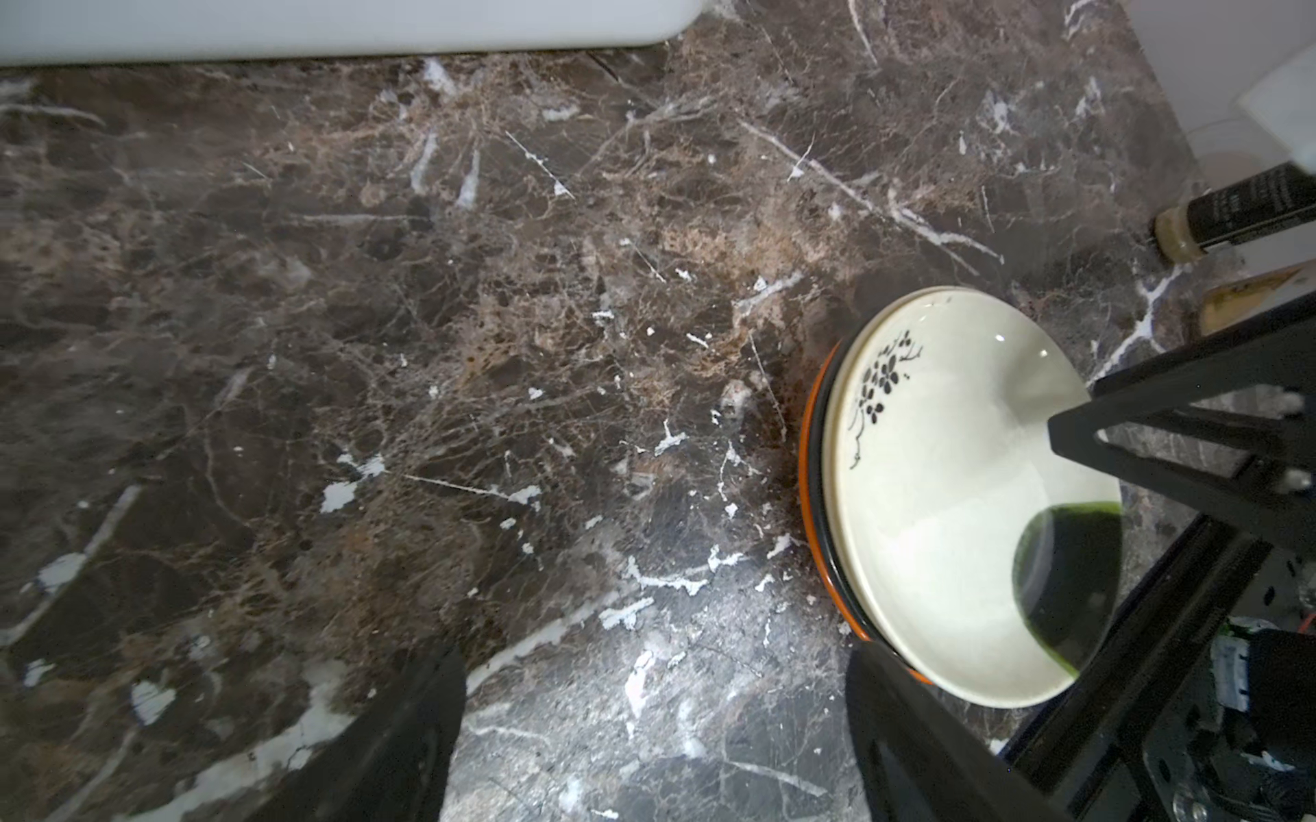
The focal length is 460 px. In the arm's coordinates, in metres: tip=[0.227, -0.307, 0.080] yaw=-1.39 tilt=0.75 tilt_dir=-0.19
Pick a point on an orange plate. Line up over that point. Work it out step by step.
Orange plate: at (803, 463)
Where the gripper would land: (580, 614)
Error right in the picture ≈ 0.079 m
Error up in the picture ≈ 0.049 m
Picture right, in the arm's axes = (cos(yaw), sin(yaw)) = (cos(-1.39), sin(-1.39)) = (0.180, -0.984)
Picture up, in the arm's axes = (-sin(yaw), cos(yaw)) = (0.984, 0.180)
Move = error right × picture right + error up × picture up = 0.079 × (0.180, -0.984) + 0.049 × (0.984, 0.180) = (0.062, -0.069) m
New position = tip + move = (0.227, -0.307) + (0.062, -0.069) = (0.289, -0.376) m
Length of the move = √(0.062² + (-0.069)²) = 0.093 m
Lined up to begin with (within 0.02 m)? 0.093 ≥ 0.02, so no
